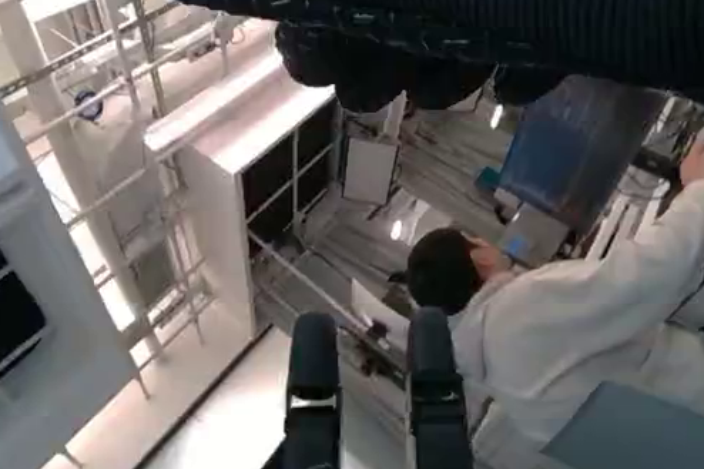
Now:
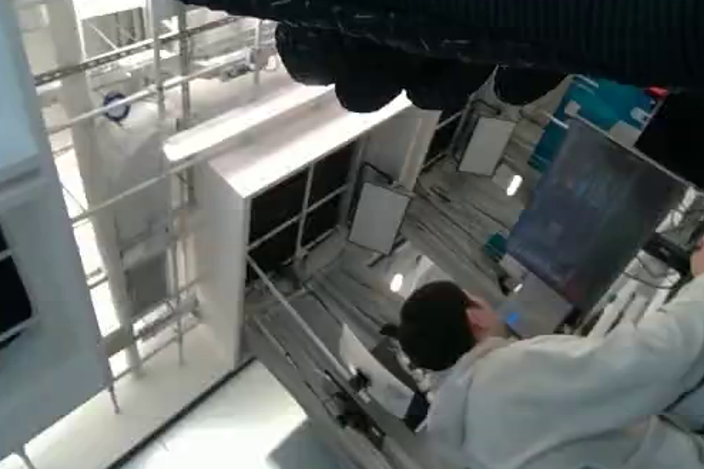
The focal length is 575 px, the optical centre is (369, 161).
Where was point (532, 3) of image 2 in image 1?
on the gripper
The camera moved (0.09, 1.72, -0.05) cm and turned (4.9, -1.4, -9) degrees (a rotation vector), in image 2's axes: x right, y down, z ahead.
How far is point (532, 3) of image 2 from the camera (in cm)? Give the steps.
Match in image 1: it moves with the camera, so can't triangulate
Estimated depth ≈ 6.0 cm
